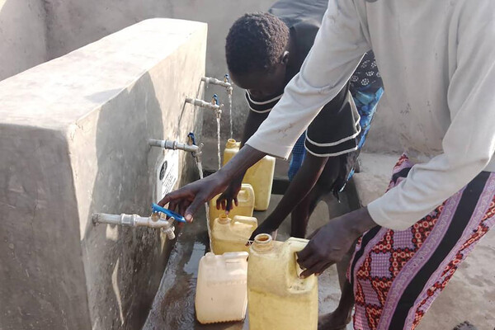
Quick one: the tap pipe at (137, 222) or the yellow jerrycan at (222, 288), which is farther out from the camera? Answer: the yellow jerrycan
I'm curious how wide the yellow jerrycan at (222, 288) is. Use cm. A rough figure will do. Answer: 17 centimetres
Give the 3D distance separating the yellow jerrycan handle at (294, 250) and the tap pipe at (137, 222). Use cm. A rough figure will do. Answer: 47 centimetres
